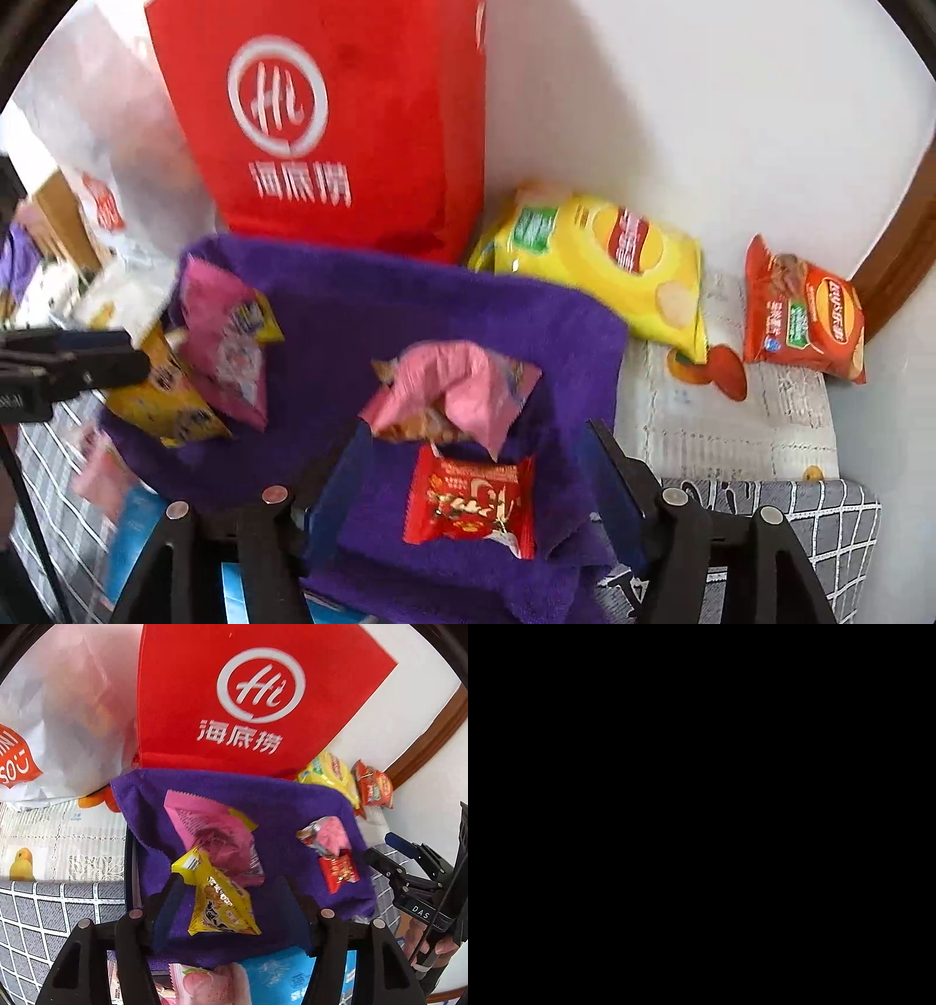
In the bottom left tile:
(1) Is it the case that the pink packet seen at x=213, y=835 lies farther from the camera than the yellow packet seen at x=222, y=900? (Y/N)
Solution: Y
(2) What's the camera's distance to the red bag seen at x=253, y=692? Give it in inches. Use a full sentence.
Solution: Relative to the camera, the red bag seen at x=253, y=692 sits at a depth of 5.9 in.
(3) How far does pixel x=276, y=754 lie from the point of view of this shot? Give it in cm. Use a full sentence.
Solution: The estimated depth of pixel x=276, y=754 from the camera is 22.5 cm.
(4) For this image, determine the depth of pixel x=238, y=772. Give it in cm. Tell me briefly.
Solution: Pixel x=238, y=772 appears at a camera distance of 24.6 cm.
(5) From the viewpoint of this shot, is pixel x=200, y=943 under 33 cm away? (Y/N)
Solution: Y
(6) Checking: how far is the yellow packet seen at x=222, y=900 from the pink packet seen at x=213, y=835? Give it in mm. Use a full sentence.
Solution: The Euclidean distance from the yellow packet seen at x=222, y=900 to the pink packet seen at x=213, y=835 measures 54 mm.
